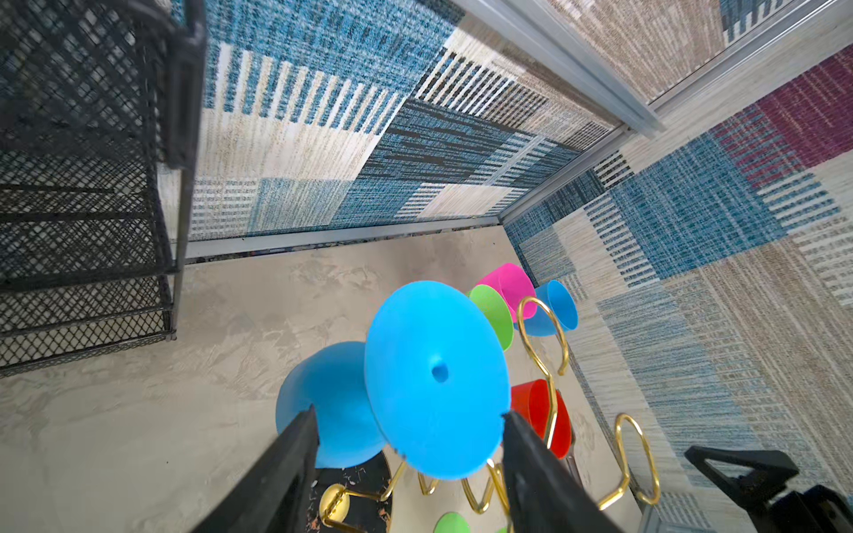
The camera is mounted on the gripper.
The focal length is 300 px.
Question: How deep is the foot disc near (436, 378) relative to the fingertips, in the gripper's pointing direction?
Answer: 3.6 cm.

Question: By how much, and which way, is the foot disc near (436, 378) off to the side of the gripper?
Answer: Right: 1.3 cm.

